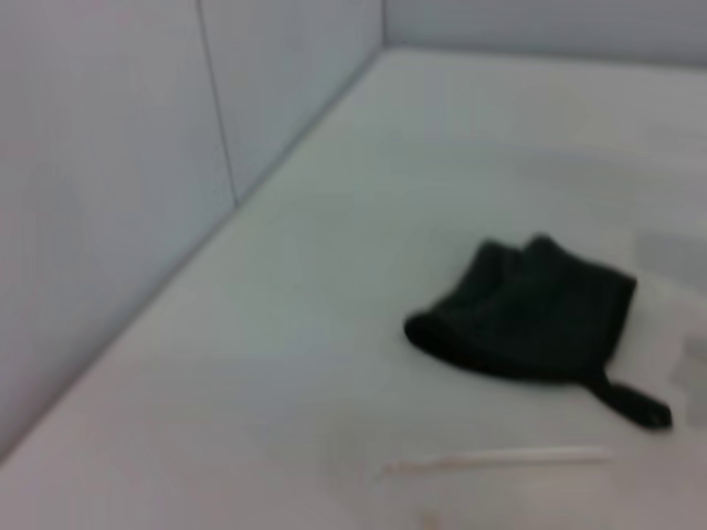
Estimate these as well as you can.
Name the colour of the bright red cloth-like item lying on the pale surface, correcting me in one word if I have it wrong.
Black
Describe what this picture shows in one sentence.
A blurry view of a dark, cloth-like item with a short strap-like end and a thin, pale stick-like object lying on a whitish surface beside pale upright panels.
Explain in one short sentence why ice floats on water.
Ice floats because it is less dense than liquid water.
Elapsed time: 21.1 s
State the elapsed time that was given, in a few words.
21.1 seconds
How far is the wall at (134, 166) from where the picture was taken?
about 0.42 meters
